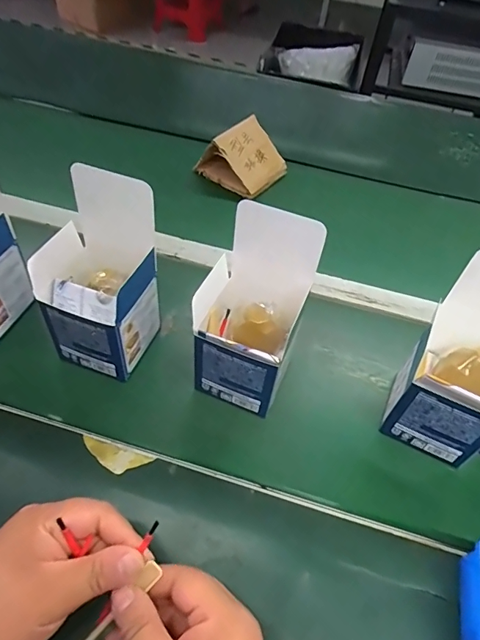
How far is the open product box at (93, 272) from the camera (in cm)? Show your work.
Endpoints: (83, 163), (96, 372)
Physical span: about 20.1 cm
Span in the image = sqrt((96 - 83)^2 + (372 - 163)^2) = 209 px
Focal length: about 440 px
Depth = focal length * physical span / span in the image = 440 * 20.1 / 209 = 42.3 cm
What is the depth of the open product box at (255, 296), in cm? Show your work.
Endpoints: (280, 209), (219, 399)
Physical span: about 18.8 cm
Span in the image = sqrt((280 - 219)^2 + (399 - 209)^2) = 200 px
Depth = focal length * physical span / span in the image = 440 * 18.8 / 200 = 41.4 cm
